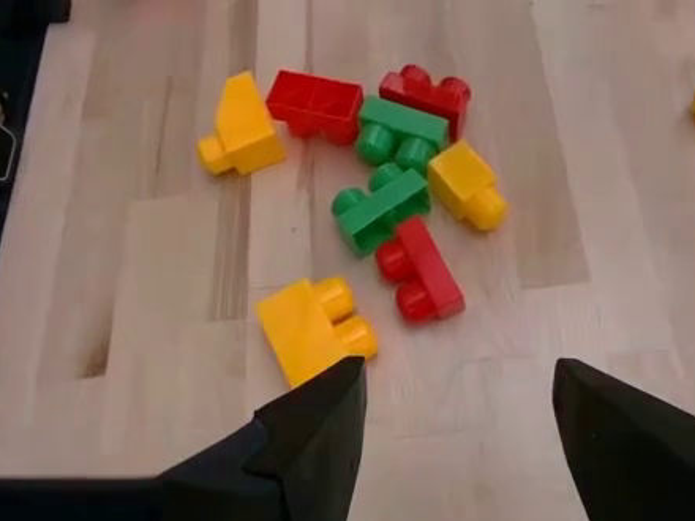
Does a move to the right take the gripper away from the yellow block near (x=245, y=149)?
yep
Looking from the red block near (x=409, y=261) in the image, is the yellow block near (x=245, y=149) up or down?
up
Toward which side of the frame must the yellow block near (x=245, y=149) be moved to get to the red block near (x=409, y=261)? Say left or right.
right
